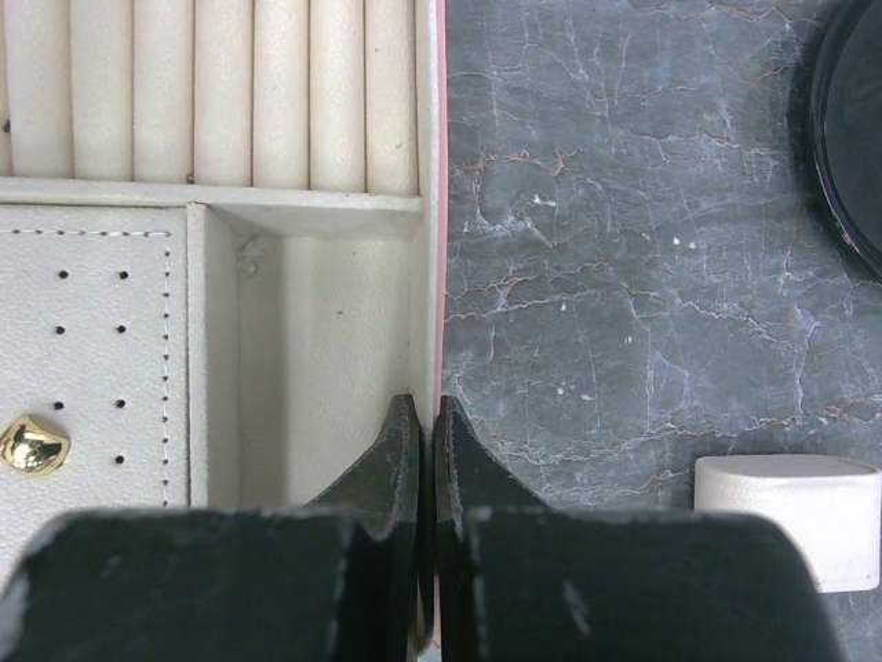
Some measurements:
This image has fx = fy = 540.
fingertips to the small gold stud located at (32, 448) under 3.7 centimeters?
no
